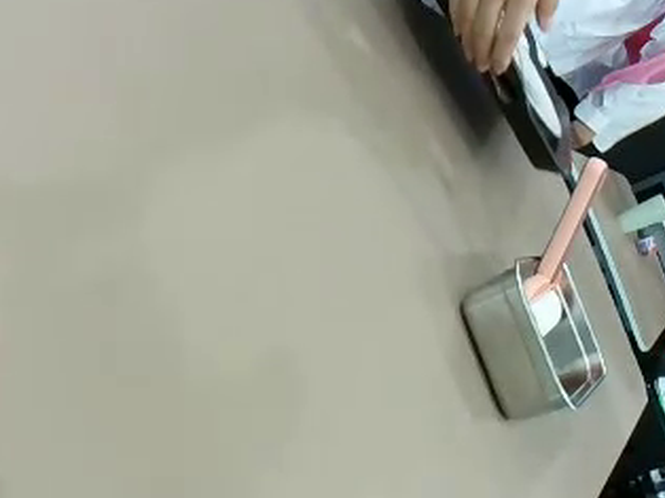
**what depth is the surface at column 437, row 185 at
Answer in a sentence.**
Relative to the camera, the surface at column 437, row 185 sits at a depth of 67.4 cm.

**Hey, which is nearer the camera, the surface at column 337, row 467 or the surface at column 331, row 32? Answer in a sentence.**
For the surface at column 337, row 467 versus the surface at column 331, row 32, closer to the camera is the surface at column 337, row 467.

**Compute the depth of the surface at column 526, row 272 in camera coordinates. Answer in a sentence.**
The camera is separated from the surface at column 526, row 272 by 64.3 cm.

**How far back from the lens is the surface at column 375, row 484? Answer in a sentence.**
The surface at column 375, row 484 lies at roughly 39.8 cm from the camera.

